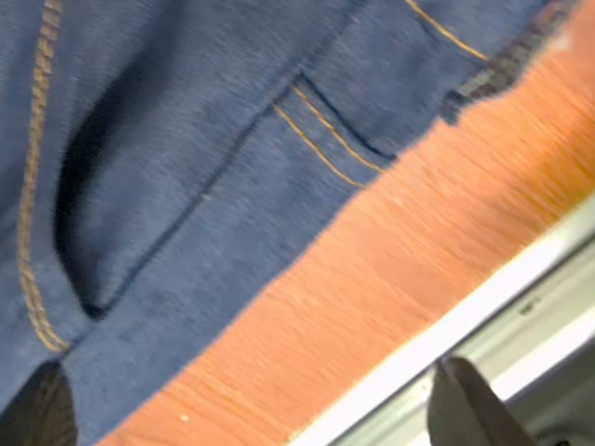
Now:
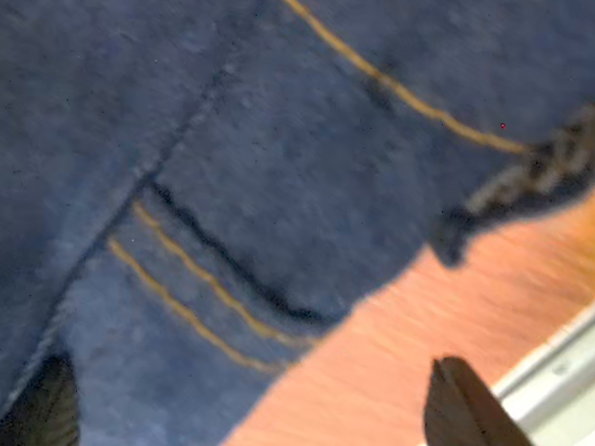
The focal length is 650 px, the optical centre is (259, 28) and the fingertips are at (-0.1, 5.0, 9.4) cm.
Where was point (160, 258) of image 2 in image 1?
[303, 115]
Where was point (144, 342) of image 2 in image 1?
[280, 173]
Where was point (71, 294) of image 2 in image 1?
[246, 140]
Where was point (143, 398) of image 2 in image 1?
[272, 211]
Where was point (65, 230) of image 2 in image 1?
[250, 101]
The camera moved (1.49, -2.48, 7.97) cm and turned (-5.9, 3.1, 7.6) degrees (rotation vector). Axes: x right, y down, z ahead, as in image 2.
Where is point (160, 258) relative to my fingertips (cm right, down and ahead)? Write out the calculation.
Same point in image 1: (303, 115)
Lens distortion: small
Without the rotation = (303, 115) rotated by (5.9, -3.1, -7.6) degrees = (274, 43)
Disparity in y = 43 − 258 = -215 px
Pixels from centre = 43 − 28 = 15 px
Depth = (focal length × move down − pixels from centre × move ahead) / disparity = (650 × (-2.48) − 15 × 7.97) / (-215) = (-1612 − 119.55) / (-215) = -1731.55 / (-215) = 8.1 cm
Right of the camera ≈ -1.2 cm
Down from the camera ≈ 2.7 cm
Offset = (right, down, depth) − fingertips = (-1.2, 2.7, 8.1) − (-0.1, 5.0, 9.4) = (-1.1, -2.3, -1.3) cm
Between the fingers? no
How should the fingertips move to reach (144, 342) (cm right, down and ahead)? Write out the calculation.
Same point in image 1: (280, 173)
Lens distortion: small
Without the rotation = (280, 173) rotated by (5.9, -3.1, -7.6) degrees = (259, 102)
Disparity in y = 102 − 342 = -240 px
Pixels from centre = 102 − 28 = 74 px
Depth = (focal length × move down − pixels from centre × move ahead) / disparity = (650 × (-2.48) − 74 × 7.97) / (-240) = (-1612 − 589.78) / (-240) = -2201.78 / (-240) = 9.2 cm
Right of the camera ≈ -1.6 cm
Down from the camera ≈ 4.1 cm
Offset = (right, down, depth) − fingertips = (-1.6, 4.1, 9.2) − (-0.1, 5.0, 9.4) = (-1.5, -0.9, -0.2) cm
Between the fingers? yes
